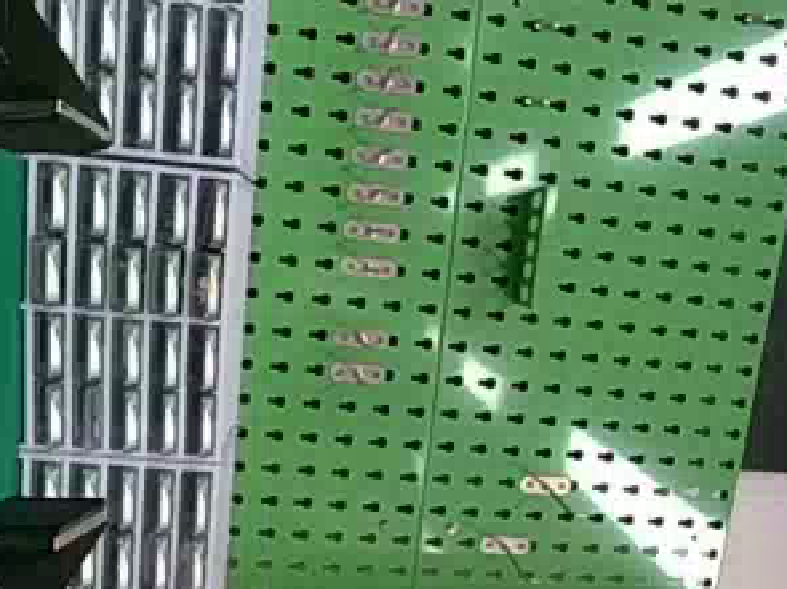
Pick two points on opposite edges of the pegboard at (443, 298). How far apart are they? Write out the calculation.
True span ≈ 75.6 cm
Endpoints: (255, 285), (766, 321)
Apparent span = sqrt((766 - 255)^2 + (321 - 285)^2) = 512 px
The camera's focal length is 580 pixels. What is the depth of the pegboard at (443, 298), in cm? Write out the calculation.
Distance from the camera = focal length * true span / apparent span = 580 * 75.6 / 512 = 85.6 cm
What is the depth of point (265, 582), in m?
0.850
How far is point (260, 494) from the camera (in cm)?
83.1
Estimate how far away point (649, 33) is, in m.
0.787
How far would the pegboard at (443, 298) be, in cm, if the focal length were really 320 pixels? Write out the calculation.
Distance from the camera = focal length * true span / apparent span = 320 * 75.6 / 512 = 47.2 cm
